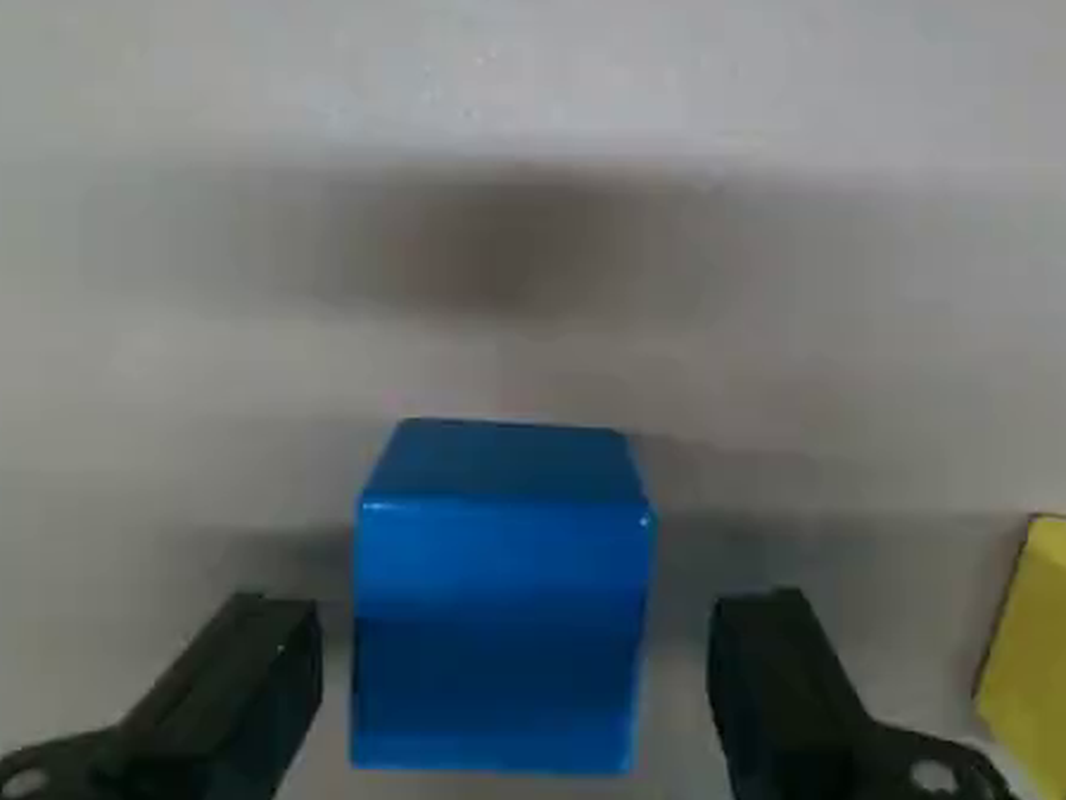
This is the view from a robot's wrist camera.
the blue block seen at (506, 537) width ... 4.7 centimetres
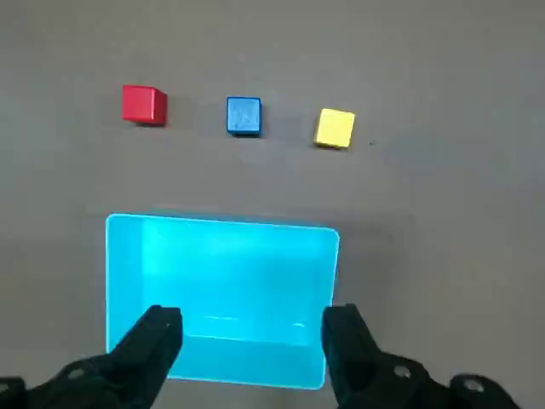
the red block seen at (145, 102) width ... 6.3 centimetres
